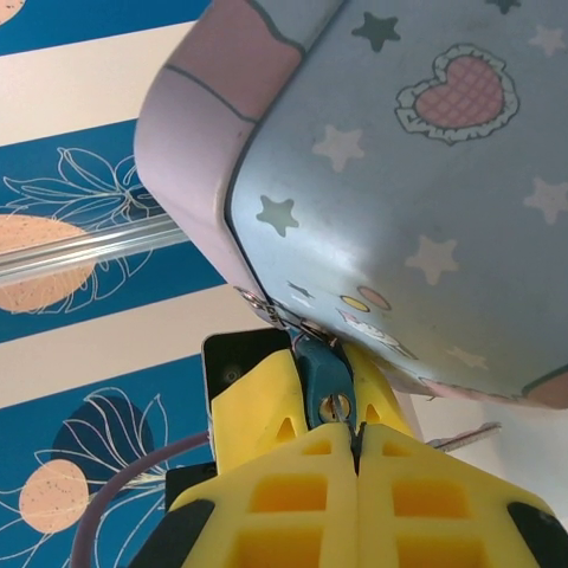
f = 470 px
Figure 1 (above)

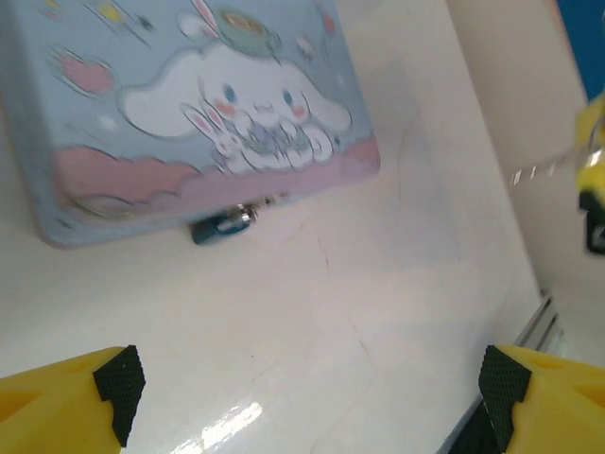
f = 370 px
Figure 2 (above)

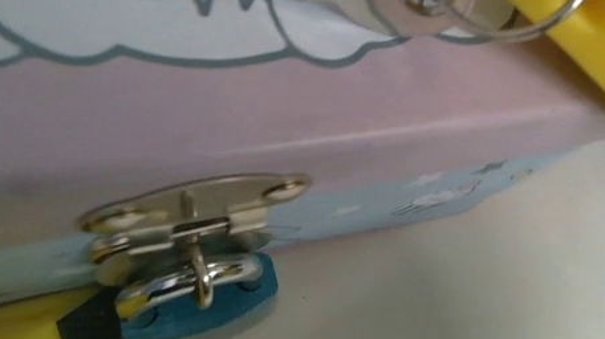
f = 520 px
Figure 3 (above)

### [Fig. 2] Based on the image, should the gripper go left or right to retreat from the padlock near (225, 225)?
right

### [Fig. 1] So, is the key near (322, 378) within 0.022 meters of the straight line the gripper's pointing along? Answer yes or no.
Yes

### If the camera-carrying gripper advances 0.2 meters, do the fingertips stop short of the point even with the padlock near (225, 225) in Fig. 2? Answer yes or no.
No

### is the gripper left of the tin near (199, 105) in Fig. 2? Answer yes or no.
No

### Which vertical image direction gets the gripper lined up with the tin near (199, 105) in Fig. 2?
up

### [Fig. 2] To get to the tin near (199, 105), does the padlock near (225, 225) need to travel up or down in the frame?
up

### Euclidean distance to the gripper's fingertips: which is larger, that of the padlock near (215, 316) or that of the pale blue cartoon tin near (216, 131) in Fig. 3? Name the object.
pale blue cartoon tin

